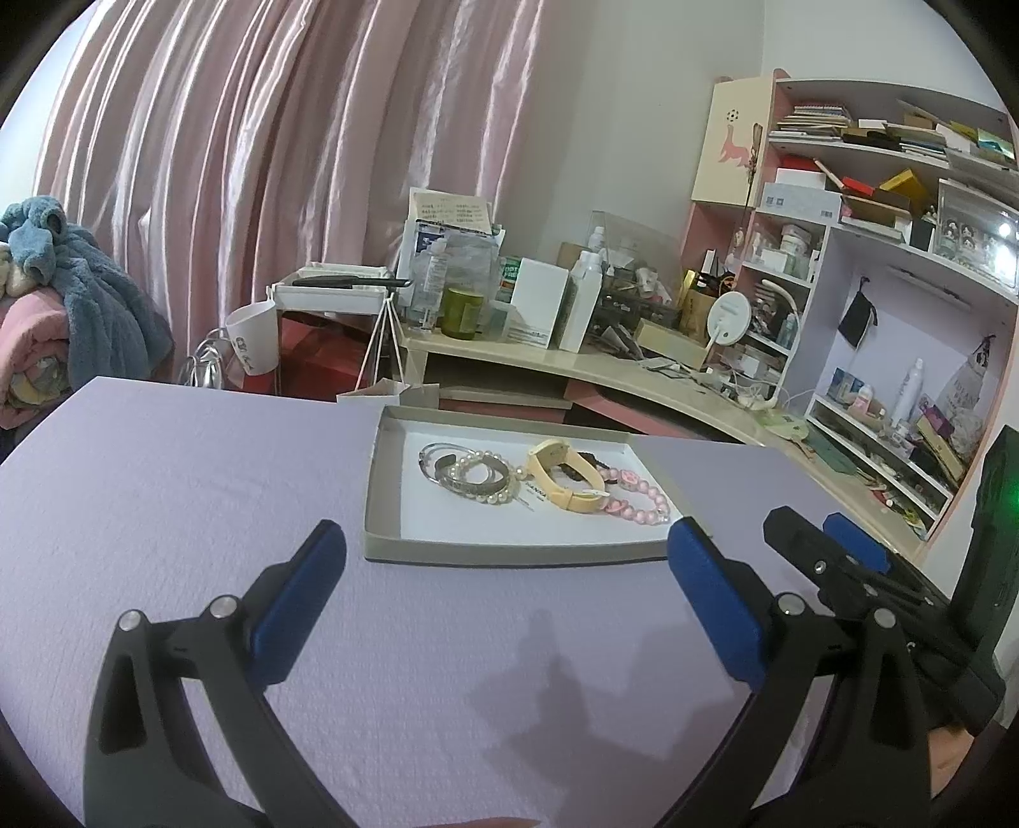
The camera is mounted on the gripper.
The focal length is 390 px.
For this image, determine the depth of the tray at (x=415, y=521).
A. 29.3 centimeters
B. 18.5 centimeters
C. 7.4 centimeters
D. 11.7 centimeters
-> A. 29.3 centimeters
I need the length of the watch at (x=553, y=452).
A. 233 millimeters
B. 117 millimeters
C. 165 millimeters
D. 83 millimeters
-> D. 83 millimeters
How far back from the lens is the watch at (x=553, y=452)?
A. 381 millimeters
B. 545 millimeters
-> A. 381 millimeters
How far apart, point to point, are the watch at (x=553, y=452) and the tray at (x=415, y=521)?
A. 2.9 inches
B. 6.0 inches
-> B. 6.0 inches
